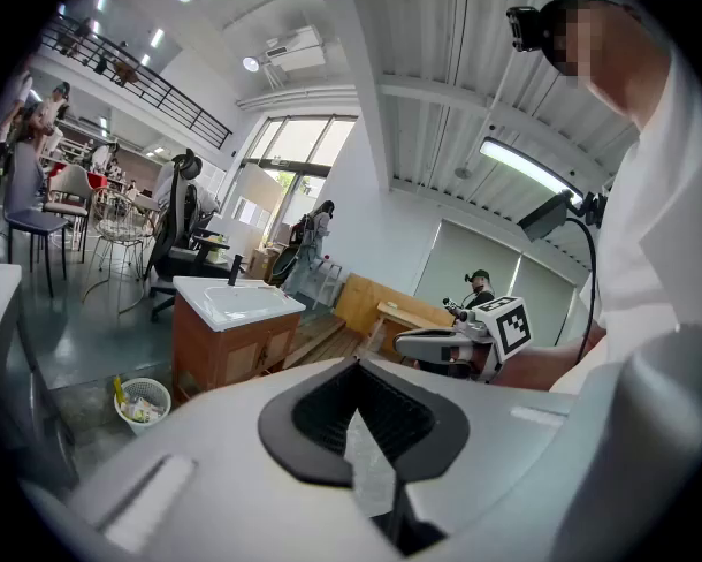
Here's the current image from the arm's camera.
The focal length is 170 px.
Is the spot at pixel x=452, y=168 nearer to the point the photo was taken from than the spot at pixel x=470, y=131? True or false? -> false
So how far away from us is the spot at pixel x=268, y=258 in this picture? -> 2.85 m
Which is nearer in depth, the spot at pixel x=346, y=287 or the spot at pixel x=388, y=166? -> the spot at pixel x=388, y=166
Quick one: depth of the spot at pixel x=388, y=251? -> 3.06 m
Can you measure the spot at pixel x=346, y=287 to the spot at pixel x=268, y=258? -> 1.48 m
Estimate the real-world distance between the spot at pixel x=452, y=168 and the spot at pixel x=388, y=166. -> 0.98 m
